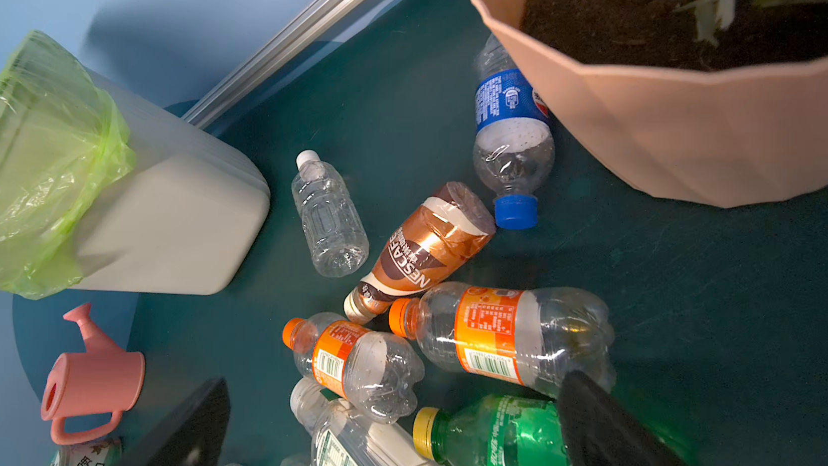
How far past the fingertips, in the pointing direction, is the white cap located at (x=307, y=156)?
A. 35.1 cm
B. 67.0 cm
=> A.
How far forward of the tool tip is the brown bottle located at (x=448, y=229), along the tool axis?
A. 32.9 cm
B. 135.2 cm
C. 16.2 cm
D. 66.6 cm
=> C.
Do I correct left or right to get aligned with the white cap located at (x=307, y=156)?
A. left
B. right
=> A.
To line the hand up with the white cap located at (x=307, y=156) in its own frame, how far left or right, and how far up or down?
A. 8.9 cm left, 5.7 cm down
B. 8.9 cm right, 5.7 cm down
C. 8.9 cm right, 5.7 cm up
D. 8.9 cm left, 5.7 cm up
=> A.
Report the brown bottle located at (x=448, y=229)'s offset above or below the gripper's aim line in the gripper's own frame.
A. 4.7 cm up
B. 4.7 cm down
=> B.
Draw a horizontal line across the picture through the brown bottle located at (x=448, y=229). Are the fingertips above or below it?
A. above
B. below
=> B.
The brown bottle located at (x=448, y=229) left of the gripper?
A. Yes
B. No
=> B.
